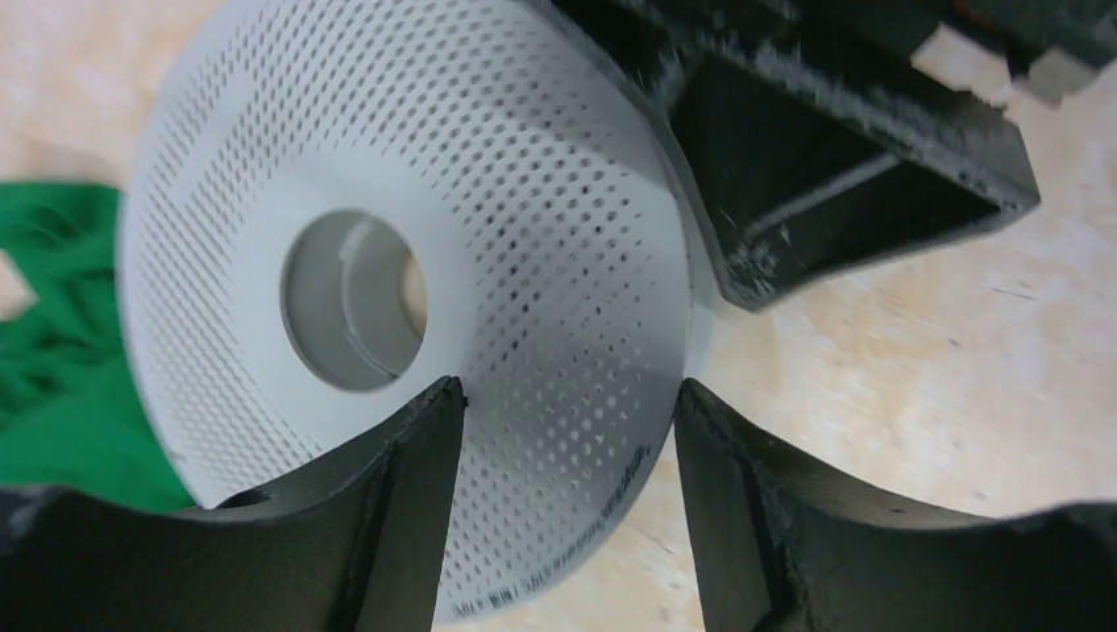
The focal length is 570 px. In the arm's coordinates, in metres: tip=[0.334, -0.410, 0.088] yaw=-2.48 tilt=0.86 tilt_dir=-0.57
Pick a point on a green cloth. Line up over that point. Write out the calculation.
Green cloth: at (79, 441)
Where the gripper would land: (569, 389)
Offset right in the picture ≈ -0.244 m
Offset up in the picture ≈ -0.046 m
Picture right, in the arm's axes = (cos(yaw), sin(yaw)) = (cos(-2.48), sin(-2.48)) = (-0.789, -0.614)
Picture up, in the arm's axes = (-sin(yaw), cos(yaw)) = (0.614, -0.789)
Move = offset right × picture right + offset up × picture up = -0.244 × (-0.789, -0.614) + (-0.046) × (0.614, -0.789) = (0.164, 0.186) m
Goal = tip + move = (0.334, -0.410) + (0.164, 0.186) = (0.498, -0.224) m
Length of the move = √(0.164² + 0.186²) = 0.248 m
Lined up already (within 0.02 m)? 0.248 ≥ 0.02, so no
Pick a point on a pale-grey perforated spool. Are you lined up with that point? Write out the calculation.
Pale-grey perforated spool: at (416, 119)
Where the gripper would land: (569, 389)
Offset right in the picture ≈ -0.042 m
Offset up in the picture ≈ 0.072 m
Picture right, in the arm's axes = (cos(yaw), sin(yaw)) = (cos(-2.48), sin(-2.48)) = (-0.789, -0.614)
Picture up, in the arm's axes = (-sin(yaw), cos(yaw)) = (0.614, -0.789)
Move = offset right × picture right + offset up × picture up = -0.042 × (-0.789, -0.614) + 0.072 × (0.614, -0.789) = (0.077, -0.031) m
Goal = tip + move = (0.334, -0.410) + (0.077, -0.031) = (0.411, -0.441) m
Length of the move = √(0.077² + (-0.031)²) = 0.083 m
Lined up (within 0.02 m)? 0.083 ≥ 0.02, so no
